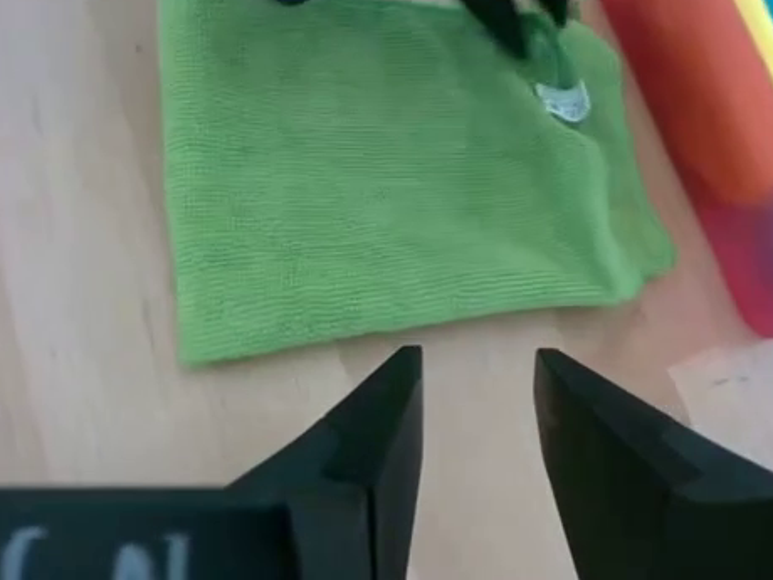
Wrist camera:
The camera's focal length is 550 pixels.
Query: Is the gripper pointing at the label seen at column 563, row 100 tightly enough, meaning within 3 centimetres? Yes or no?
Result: no
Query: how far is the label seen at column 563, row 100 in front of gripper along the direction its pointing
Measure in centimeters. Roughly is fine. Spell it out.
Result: nineteen centimetres
